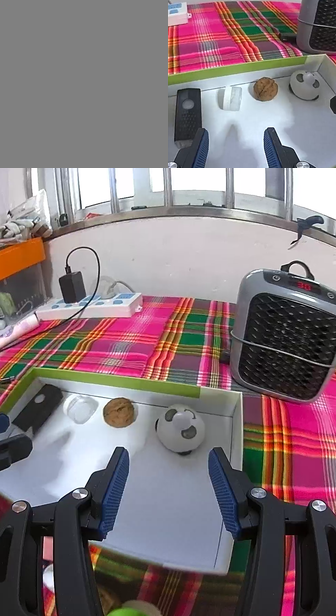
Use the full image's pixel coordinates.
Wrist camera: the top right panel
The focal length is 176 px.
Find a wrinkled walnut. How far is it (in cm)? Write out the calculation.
Position in the image: (266, 88)
Opposite edges: (252, 89), (278, 89)
Span in pixels = 278 - 252 = 26 px
True span ≈ 3.0 cm
Depth = focal length · true span / span in pixels = 176 · 3.0 / 26 = 20.3 cm
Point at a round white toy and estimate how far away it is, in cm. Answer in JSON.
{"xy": [304, 81], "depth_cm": 21.6}
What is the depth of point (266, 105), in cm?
20.9
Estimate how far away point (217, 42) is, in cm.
29.9
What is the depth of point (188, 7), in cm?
41.7
